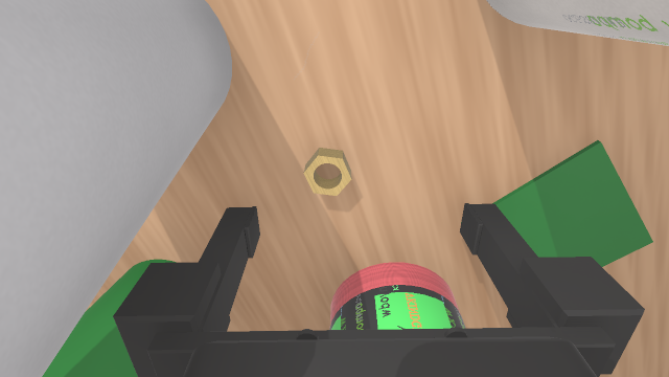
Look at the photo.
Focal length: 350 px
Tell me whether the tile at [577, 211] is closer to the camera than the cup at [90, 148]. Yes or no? No
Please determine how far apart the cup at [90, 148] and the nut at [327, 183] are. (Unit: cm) 10.3 cm
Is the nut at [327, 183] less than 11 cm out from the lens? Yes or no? No
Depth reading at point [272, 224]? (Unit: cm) 15.7 cm
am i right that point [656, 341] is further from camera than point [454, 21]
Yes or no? Yes
